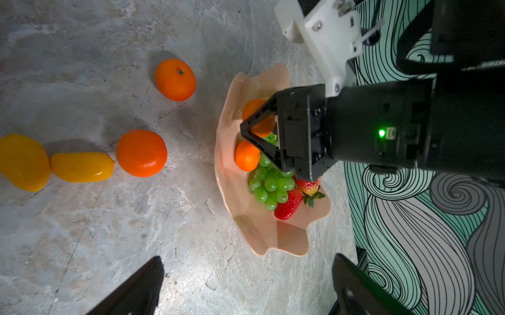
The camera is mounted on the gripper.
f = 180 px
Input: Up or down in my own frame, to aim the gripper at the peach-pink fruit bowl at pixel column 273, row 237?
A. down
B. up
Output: A
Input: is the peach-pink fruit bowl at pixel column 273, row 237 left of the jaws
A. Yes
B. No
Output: B
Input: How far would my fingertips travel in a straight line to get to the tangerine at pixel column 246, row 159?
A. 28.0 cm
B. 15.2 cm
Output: B
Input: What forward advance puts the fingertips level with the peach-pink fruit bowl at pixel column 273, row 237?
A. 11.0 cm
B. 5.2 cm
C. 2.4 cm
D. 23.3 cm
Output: A
